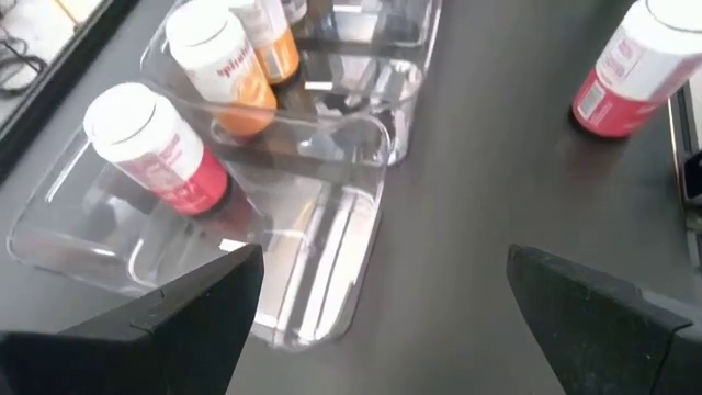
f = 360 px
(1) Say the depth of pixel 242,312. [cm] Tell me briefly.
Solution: Measured from the camera, pixel 242,312 is 9.5 cm away.
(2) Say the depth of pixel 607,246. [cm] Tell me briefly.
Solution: Measured from the camera, pixel 607,246 is 30.9 cm away.
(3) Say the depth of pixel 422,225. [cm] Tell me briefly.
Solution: Measured from the camera, pixel 422,225 is 33.6 cm away.
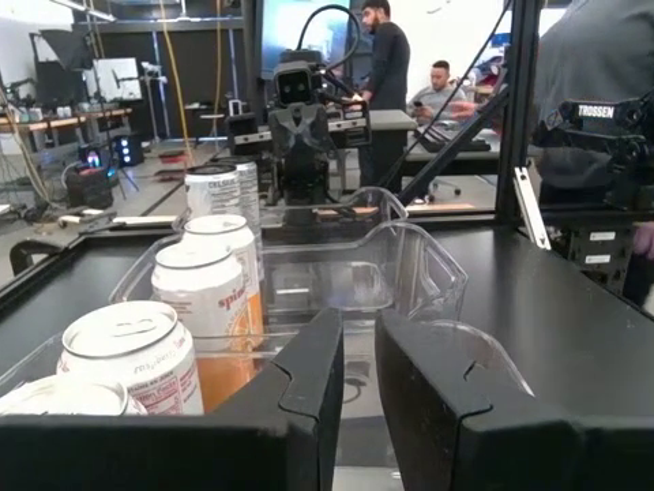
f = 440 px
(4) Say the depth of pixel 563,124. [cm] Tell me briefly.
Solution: Measured from the camera, pixel 563,124 is 101.5 cm away.
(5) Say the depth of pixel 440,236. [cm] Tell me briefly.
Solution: Measured from the camera, pixel 440,236 is 73.3 cm away.
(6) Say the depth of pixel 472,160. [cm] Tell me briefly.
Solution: Measured from the camera, pixel 472,160 is 105.8 cm away.
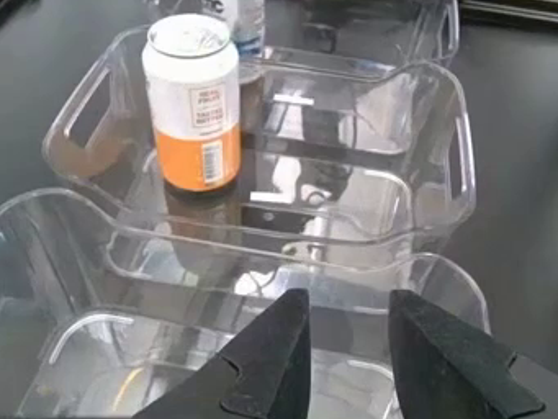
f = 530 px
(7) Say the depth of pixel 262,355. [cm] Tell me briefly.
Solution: Measured from the camera, pixel 262,355 is 7.5 cm away.
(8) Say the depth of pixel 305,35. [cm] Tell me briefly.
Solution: Measured from the camera, pixel 305,35 is 62.1 cm away.
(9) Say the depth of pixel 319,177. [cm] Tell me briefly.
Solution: Measured from the camera, pixel 319,177 is 46.2 cm away.
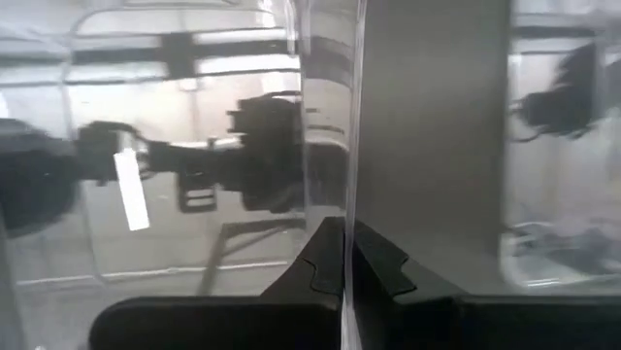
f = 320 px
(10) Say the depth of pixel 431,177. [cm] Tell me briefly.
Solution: Measured from the camera, pixel 431,177 is 17.9 cm away.
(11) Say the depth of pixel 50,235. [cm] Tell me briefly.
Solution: Measured from the camera, pixel 50,235 is 15.1 cm away.
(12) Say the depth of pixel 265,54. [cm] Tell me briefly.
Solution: Measured from the camera, pixel 265,54 is 15.0 cm away.
